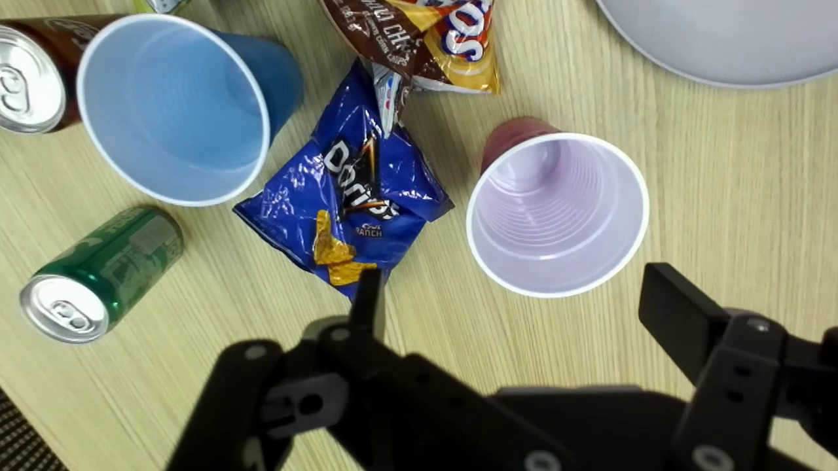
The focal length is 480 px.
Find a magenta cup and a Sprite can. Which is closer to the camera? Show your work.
Magenta cup: pixel (557, 218), depth ~ 32.2 cm
Sprite can: pixel (82, 292), depth ~ 29.1 cm
Compare the depths: 29.1 < 32.2
Closer to the camera: Sprite can
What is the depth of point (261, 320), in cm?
42.3
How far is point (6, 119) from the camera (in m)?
0.25
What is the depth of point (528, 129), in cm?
28.4
